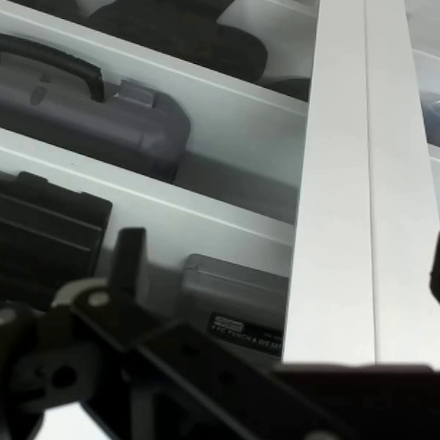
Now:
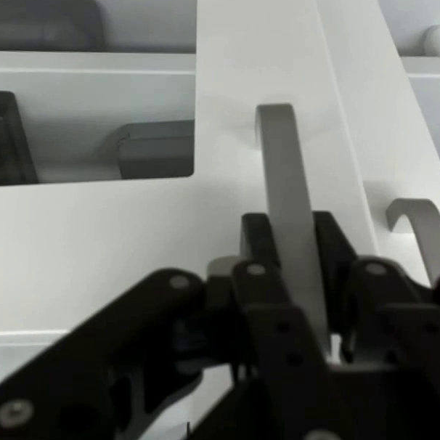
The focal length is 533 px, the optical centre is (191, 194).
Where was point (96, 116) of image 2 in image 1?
[173, 240]
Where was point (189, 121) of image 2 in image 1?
[250, 269]
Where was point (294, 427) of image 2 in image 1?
on the gripper
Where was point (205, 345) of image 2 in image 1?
on the gripper
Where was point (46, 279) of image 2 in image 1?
out of view
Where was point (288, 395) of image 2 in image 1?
on the gripper
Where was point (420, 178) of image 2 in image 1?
out of view
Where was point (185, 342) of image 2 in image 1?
on the gripper
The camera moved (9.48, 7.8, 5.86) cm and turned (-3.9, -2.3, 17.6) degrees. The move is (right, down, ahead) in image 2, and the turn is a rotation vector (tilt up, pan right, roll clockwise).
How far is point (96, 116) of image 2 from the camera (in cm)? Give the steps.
Match in image 1: (173, 240)
Lens distortion: small
Without the rotation = (173, 240) rotated by (3.9, 2.3, -17.6) degrees = (203, 204)
Shift in x = 203 - 96 = 107 px
Pixels from centre = 203 - 191 = 12 px
Depth = (focal length * move right - pixels from centre * move ahead) / shift = (533 * 9.48 - 12 * 5.86) / 107 = (5052.84 - 70.32) / 107 = 4982.52 / 107 = 46.6 cm
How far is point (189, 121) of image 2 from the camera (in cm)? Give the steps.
Match in image 1: (250, 269)
Lens distortion: small
Without the rotation = (250, 269) rotated by (3.9, 2.3, -17.6) degrees = (285, 209)
Shift in x = 285 - 189 = 96 px
Pixels from centre = 285 - 191 = 94 px
Depth = (focal length * move right - pixels from centre * move ahead) / shift = (533 * 9.48 - 94 * 5.86) / 96 = (5052.84 - 550.84) / 96 = 4502 / 96 = 46.9 cm
